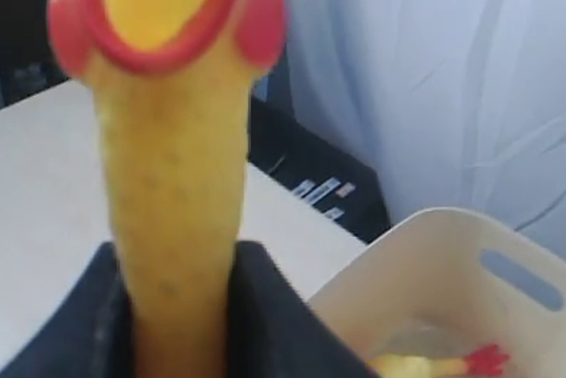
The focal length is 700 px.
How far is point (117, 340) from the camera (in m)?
0.088
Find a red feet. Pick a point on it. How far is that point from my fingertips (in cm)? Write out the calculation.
Where the fingertips would meet: at (177, 290), depth ≈ 12.0 cm
Red feet: at (488, 361), depth ≈ 64.4 cm
Ahead = object depth - fingertip depth = 64.4 - 12.0 = 52.4 cm
Right of the fingertips ≈ 28.0 cm
Down from the fingertips ≈ 20.2 cm
Straight-line distance = sqrt(ahead^2 + right^2 + down^2) = sqrt(52.4^2 + 28.0^2 + 20.2^2) = 62.8 cm
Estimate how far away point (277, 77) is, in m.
1.296
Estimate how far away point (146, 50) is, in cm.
7.7
